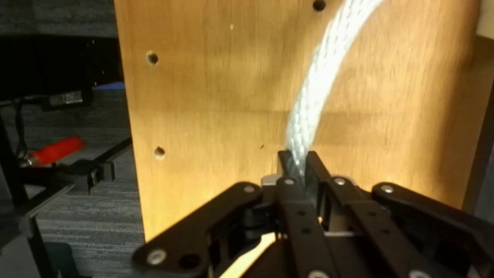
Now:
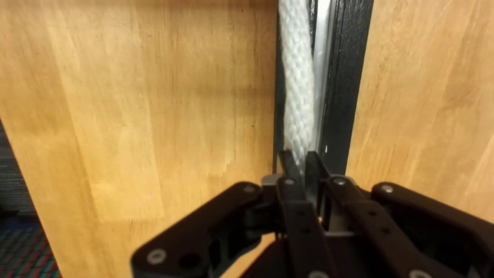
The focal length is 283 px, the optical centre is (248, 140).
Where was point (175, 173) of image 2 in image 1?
out of view
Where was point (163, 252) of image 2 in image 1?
on the gripper
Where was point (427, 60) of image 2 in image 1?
out of view
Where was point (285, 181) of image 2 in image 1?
on the gripper
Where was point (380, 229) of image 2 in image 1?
on the gripper
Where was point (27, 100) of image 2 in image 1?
out of view
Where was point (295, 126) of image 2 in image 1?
moved
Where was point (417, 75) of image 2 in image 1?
out of view
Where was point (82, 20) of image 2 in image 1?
hidden
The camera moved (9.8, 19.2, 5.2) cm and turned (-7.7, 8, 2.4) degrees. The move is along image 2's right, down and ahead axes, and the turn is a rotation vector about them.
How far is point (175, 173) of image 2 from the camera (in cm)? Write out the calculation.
In image 1: out of view, so can't triangulate
Depth: about 31.7 cm
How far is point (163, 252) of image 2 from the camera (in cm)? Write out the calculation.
In image 1: it moves with the camera, so can't triangulate
Depth: about 8.5 cm
